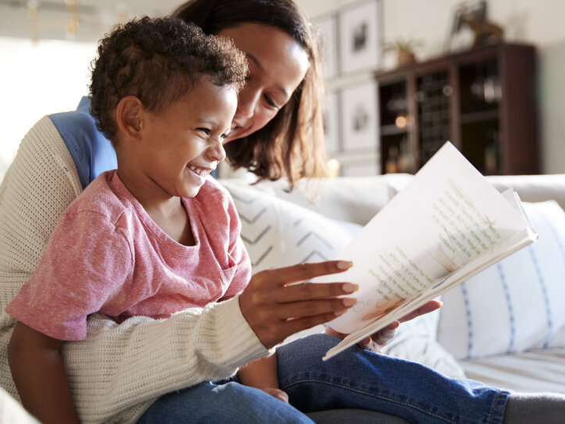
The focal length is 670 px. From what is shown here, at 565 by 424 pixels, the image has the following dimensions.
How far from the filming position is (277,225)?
1485 mm

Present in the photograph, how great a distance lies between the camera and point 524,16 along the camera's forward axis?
4210mm

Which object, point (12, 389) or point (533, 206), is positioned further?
point (533, 206)

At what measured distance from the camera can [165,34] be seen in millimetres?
911

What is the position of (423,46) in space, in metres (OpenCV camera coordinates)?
(1.03, -1.21, 4.91)

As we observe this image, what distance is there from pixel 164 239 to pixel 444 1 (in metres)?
4.26

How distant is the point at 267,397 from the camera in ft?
2.57

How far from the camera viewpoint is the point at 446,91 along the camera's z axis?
4417 millimetres

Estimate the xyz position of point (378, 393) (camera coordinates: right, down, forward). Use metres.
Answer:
(0.13, 0.24, 0.88)

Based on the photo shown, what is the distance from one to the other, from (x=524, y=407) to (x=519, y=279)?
892mm

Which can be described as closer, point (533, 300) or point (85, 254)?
point (85, 254)

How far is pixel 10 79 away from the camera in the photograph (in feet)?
21.1

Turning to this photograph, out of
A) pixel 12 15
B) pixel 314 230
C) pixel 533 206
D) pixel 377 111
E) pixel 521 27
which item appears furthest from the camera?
pixel 12 15

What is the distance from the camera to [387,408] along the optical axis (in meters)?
0.88

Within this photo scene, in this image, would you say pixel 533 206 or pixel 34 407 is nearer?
pixel 34 407

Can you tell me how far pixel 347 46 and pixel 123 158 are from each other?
494 centimetres

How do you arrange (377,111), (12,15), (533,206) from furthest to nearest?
(12,15) → (377,111) → (533,206)

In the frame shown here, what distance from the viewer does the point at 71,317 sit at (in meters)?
0.78

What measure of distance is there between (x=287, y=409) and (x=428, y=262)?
0.77ft

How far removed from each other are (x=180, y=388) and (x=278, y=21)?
74cm

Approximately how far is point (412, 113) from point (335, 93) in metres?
1.30

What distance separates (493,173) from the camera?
415cm

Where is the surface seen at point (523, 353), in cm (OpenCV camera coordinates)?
(60, 35, 166)
